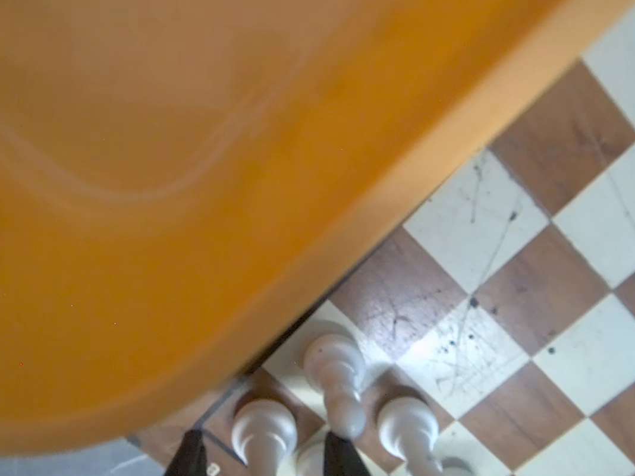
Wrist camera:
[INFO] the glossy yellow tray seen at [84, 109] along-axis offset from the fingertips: 4.5 cm
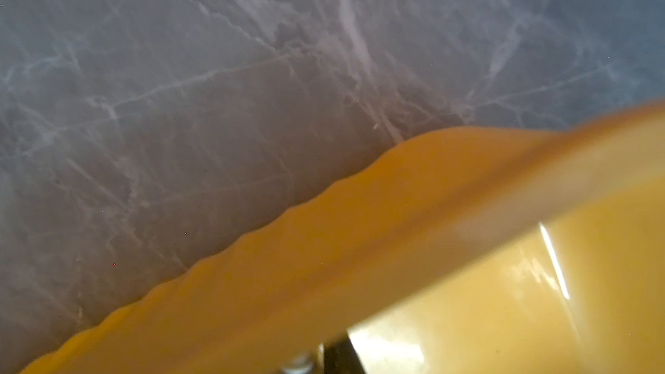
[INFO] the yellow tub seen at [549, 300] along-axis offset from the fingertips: 1.0 cm
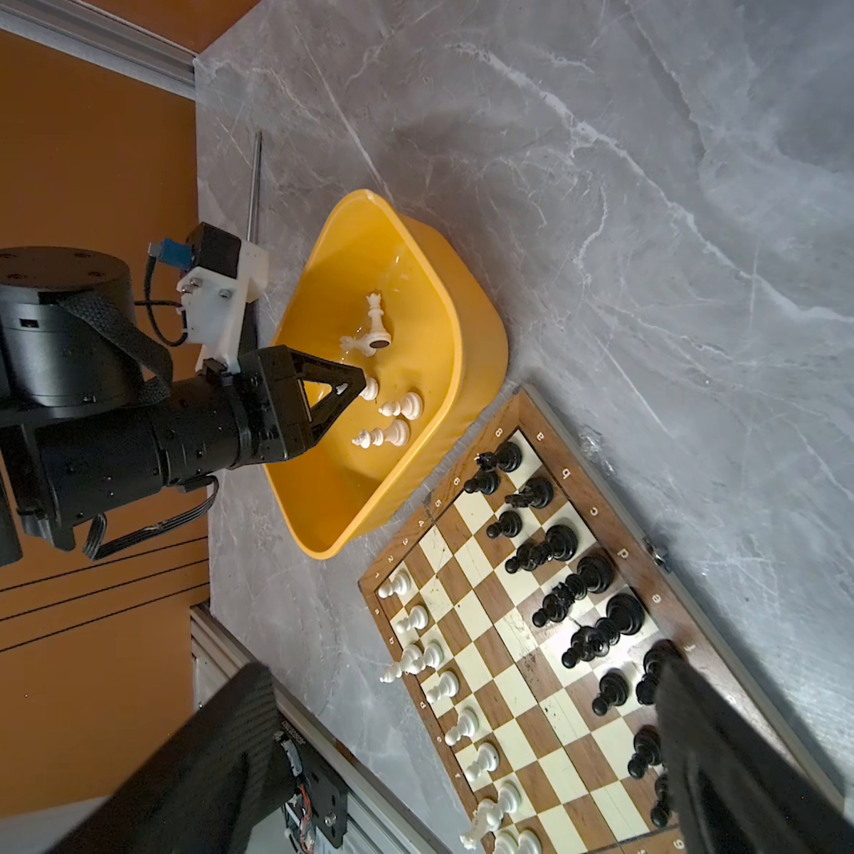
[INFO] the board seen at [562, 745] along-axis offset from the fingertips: 11.4 cm
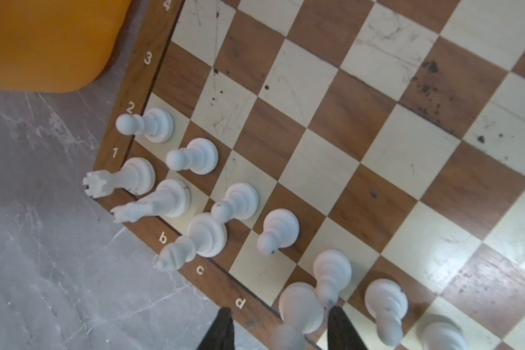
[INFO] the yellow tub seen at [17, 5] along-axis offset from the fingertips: 5.7 cm
